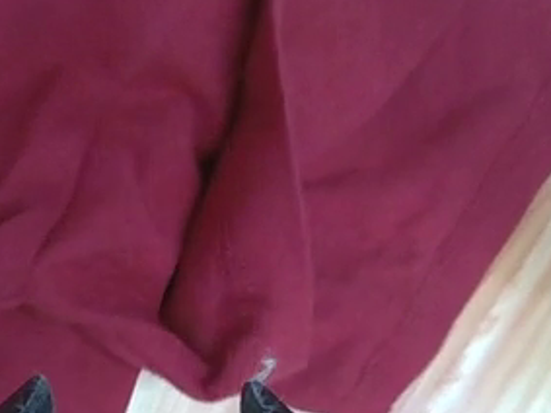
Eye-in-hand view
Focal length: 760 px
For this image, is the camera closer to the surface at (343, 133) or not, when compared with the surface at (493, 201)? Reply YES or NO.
YES
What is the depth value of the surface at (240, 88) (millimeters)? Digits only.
211
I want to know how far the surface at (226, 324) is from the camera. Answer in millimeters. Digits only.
207
